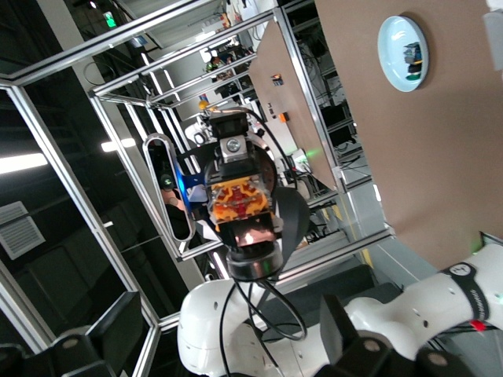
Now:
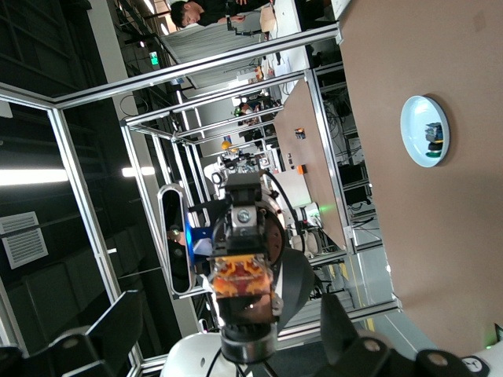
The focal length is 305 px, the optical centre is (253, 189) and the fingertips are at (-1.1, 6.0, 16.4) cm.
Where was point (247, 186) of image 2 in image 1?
[232, 117]
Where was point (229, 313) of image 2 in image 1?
[233, 237]
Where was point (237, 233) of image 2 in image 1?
[229, 162]
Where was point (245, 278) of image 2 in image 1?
[243, 201]
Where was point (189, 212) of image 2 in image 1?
[177, 161]
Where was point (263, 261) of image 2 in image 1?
[259, 183]
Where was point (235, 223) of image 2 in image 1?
[225, 153]
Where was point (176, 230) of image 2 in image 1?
[168, 180]
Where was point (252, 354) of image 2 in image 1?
[260, 271]
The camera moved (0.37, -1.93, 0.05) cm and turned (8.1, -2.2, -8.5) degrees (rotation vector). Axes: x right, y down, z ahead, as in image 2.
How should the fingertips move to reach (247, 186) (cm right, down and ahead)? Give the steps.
Same point in image 1: (232, 117)
Lens distortion: small
Without the rotation = (232, 117) rotated by (-8.1, 2.2, 8.5) degrees = (252, 160)
Shift in y = 160 - 186 = -26 px
Pixels from centre = 160 - 189 = -29 px
Depth = (focal length * move down - pixels from centre * move ahead) / shift = (305 * (-1.93) - (-29) * 0.05) / (-26) = (-588.65 - (-1.45)) / (-26) = -587.2 / (-26) = 22.6 cm
Right of the camera = (x - centre x) * depth / focal length = (247 - 253) * 22.6 / 305 = -0.4 cm
Down from the camera = (y - centre y) * depth / focal length = (186 - 189) * 22.6 / 305 = -0.2 cm
From the fingertips = (right, down, depth) - fingertips = (-0.4, -0.2, 22.6) - (-1.1, 6.0, 16.4) = (0.7, -6.2, 6.2) cm
Between the fingers? no
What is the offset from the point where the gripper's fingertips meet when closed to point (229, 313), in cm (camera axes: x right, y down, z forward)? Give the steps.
Same point in image 1: (233, 237)
Lens distortion: small
Without the rotation = (233, 237) rotated by (-8.1, 2.2, 8.5) degrees = (234, 279)
Shift in y = 279 - 313 = -34 px
Pixels from centre = 279 - 189 = 90 px
Depth = (focal length * move down - pixels from centre * move ahead) / shift = (305 * (-1.93) - 90 * 0.05) / (-34) = (-588.65 - 4.5) / (-34) = -593.15 / (-34) = 17.4 cm
Right of the camera = (x - centre x) * depth / focal length = (229 - 253) * 17.4 / 305 = -1.4 cm
Down from the camera = (y - centre y) * depth / focal length = (313 - 189) * 17.4 / 305 = 7.1 cm
From the fingertips = (right, down, depth) - fingertips = (-1.4, 7.1, 17.4) - (-1.1, 6.0, 16.4) = (-0.3, 1.1, 1.0) cm
Between the fingers? maybe
